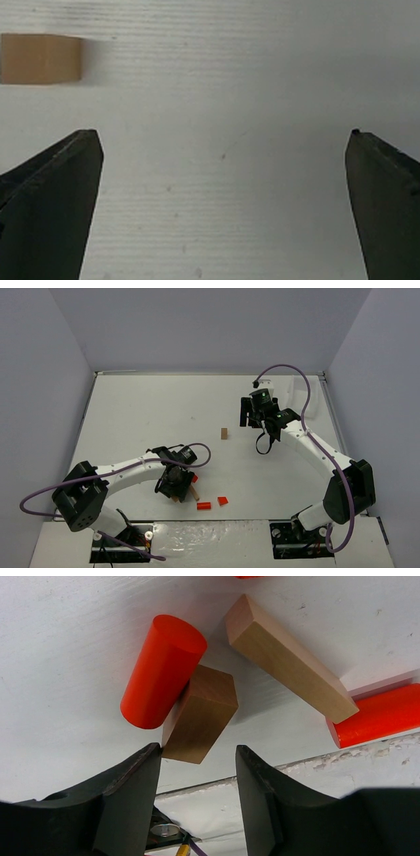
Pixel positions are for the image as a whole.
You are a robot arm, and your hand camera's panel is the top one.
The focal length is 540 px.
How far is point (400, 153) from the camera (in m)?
0.122
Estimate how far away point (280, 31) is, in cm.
29.9
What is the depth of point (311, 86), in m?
0.299
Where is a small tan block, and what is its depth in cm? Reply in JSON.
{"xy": [42, 58], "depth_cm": 25.6}
